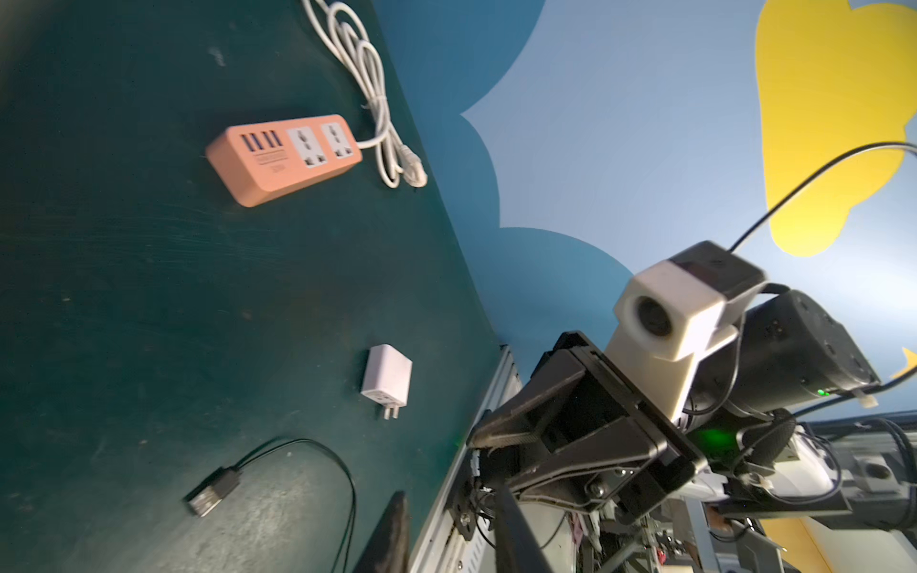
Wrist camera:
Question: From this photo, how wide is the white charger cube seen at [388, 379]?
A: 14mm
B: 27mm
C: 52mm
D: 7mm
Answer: C: 52mm

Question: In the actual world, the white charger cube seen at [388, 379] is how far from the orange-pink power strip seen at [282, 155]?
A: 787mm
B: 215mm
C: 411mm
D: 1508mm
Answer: B: 215mm

